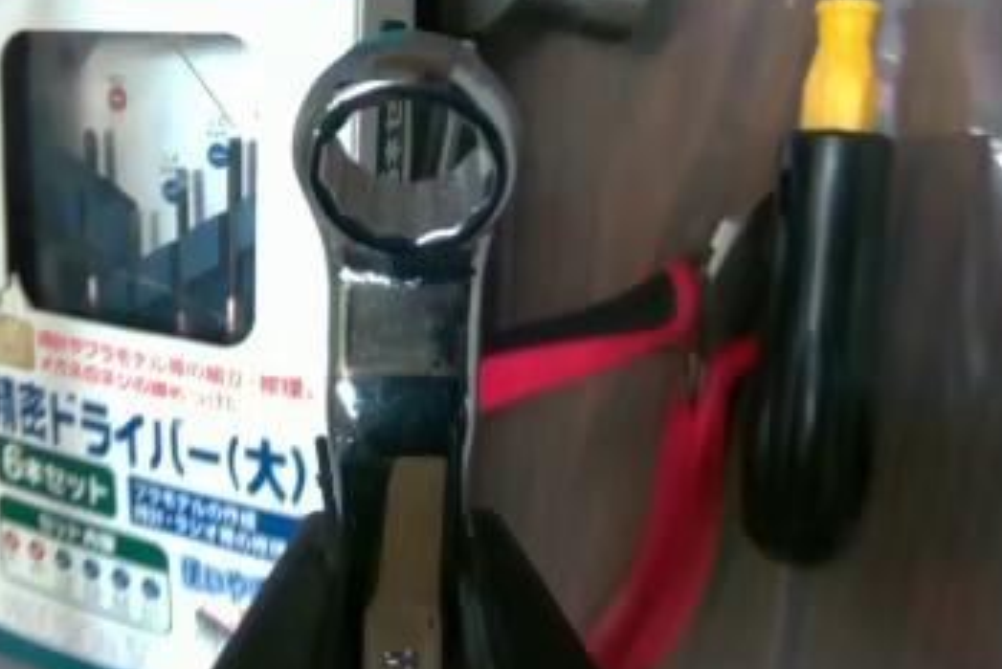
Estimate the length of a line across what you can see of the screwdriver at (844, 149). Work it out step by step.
Real span ~ 1.8 cm
Opposite edges: (785, 142), (891, 156)
Span in the image = sqrt((891 - 785)**2 + (156 - 142)**2) = 107 px
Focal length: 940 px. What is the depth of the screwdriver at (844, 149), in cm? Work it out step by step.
Depth = focal length * real span / span in the image = 940 * 1.8 / 107 = 15.8 cm
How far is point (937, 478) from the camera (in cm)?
19.8
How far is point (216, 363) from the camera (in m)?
0.140
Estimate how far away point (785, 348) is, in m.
0.164
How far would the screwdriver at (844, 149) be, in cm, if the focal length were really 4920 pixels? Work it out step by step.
Depth = focal length * real span / span in the image = 4920 * 1.8 / 107 = 82.8 cm
